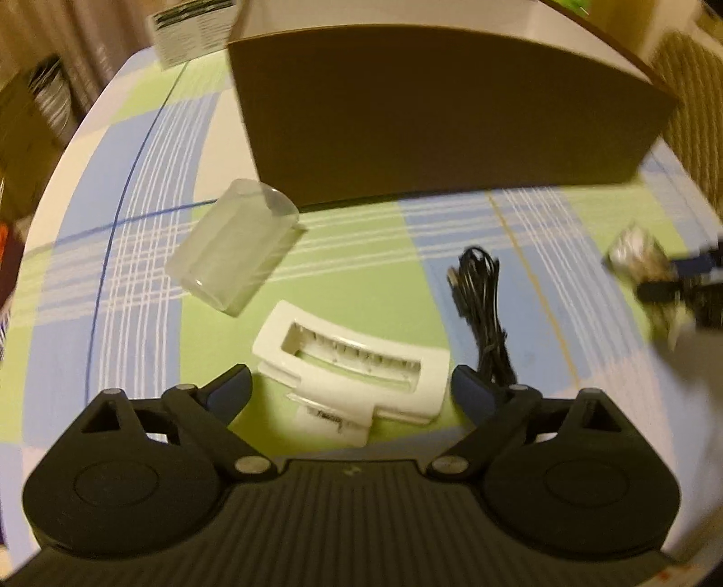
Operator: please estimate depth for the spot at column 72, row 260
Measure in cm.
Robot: About 20.0 centimetres
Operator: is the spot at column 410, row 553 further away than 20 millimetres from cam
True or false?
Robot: True
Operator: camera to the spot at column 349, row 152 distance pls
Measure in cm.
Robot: About 17.9 centimetres
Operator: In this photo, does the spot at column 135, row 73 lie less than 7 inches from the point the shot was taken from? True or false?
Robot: False
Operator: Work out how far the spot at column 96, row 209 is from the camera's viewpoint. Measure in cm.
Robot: About 22.3 centimetres
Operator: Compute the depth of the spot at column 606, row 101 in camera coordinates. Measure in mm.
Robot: About 152 millimetres
